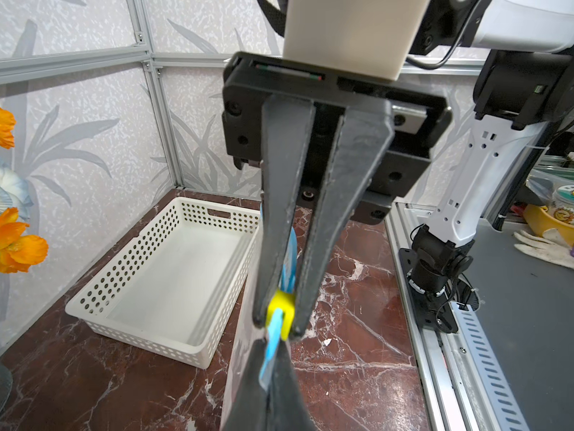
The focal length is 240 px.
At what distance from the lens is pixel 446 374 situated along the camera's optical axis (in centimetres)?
42.2

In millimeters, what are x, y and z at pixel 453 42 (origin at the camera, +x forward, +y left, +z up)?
(181, -118, 115)

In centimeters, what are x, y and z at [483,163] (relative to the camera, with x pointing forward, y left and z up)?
(36.8, -28.0, 7.0)

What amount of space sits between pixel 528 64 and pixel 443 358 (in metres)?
0.426

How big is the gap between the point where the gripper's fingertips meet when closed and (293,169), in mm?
67

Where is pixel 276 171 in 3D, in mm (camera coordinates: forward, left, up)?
(89, 4, 15)

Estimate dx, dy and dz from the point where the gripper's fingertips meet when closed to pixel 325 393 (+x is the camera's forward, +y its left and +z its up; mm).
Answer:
(289, -65, -211)

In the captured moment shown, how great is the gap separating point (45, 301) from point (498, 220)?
44.45 inches

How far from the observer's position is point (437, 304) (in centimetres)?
50.9

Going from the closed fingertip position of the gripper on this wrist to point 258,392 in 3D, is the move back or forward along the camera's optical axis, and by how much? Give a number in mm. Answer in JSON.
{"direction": "back", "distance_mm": 27}

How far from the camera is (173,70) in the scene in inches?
27.37

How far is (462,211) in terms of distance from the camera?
0.413 m

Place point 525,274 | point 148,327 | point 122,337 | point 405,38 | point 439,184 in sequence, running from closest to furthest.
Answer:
point 405,38 → point 122,337 → point 148,327 → point 525,274 → point 439,184

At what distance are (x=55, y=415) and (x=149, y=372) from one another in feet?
0.428

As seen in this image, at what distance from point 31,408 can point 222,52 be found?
788mm

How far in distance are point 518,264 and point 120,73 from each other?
1.099 m

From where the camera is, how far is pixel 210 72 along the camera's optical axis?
684mm

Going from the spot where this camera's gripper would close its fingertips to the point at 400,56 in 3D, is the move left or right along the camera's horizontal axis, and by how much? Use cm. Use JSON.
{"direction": "right", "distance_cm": 5.3}

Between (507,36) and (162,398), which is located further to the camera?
(162,398)

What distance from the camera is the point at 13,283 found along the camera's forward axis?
16.67 inches

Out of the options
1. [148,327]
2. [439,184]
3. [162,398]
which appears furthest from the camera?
[439,184]

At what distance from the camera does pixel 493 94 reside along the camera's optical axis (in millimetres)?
335

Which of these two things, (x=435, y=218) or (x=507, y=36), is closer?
(x=507, y=36)

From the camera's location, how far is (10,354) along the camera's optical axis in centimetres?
38.8

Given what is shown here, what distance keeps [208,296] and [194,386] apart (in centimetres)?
15.7

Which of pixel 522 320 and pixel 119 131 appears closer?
pixel 522 320

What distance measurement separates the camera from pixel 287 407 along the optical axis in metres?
0.064
